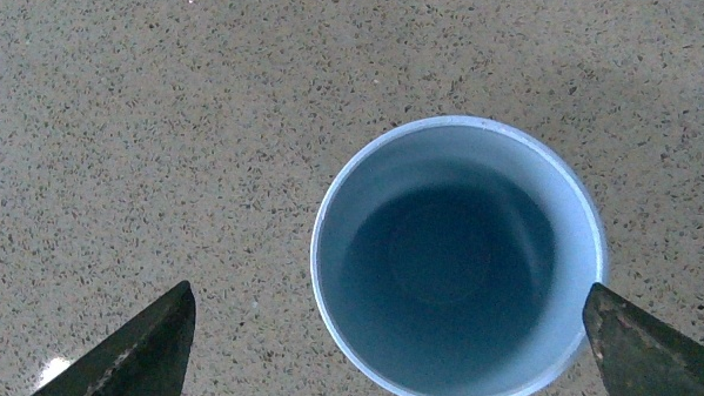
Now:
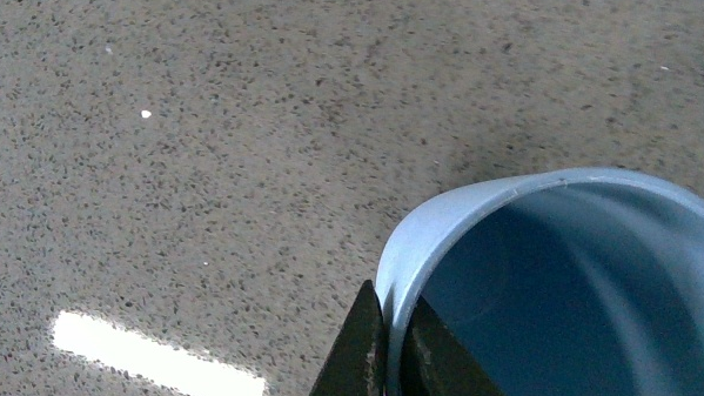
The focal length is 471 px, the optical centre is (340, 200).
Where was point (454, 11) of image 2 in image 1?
[527, 58]
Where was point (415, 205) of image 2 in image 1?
hidden
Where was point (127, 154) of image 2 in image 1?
[228, 159]
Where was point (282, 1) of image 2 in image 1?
[379, 41]
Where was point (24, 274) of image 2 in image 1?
[115, 261]
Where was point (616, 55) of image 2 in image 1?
[668, 103]
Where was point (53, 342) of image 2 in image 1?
hidden
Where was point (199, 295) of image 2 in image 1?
[279, 291]
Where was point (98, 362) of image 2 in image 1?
hidden
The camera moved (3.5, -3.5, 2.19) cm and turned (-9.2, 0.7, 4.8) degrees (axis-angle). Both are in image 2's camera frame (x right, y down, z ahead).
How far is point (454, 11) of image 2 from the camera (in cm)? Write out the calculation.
In image 1: (527, 58)
Lens distortion: small
With the camera's turn undone = (527, 58) rotated by (9.2, -0.7, -4.8) degrees = (516, -45)
Parallax in x = 516 - 454 = 62 px
Pixels from centre = 516 - 340 = 176 px
Depth = (focal length · move right - pixels from centre · move ahead) / parallax = (471 · 3.5 - 176 · 2.19) / 62 = (1648.5 - 385.44) / 62 = 1263.06 / 62 = 20.4 cm
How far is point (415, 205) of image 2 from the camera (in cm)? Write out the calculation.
In image 1: hidden, so can't triangulate
Depth by eye ≈ 20.4 cm
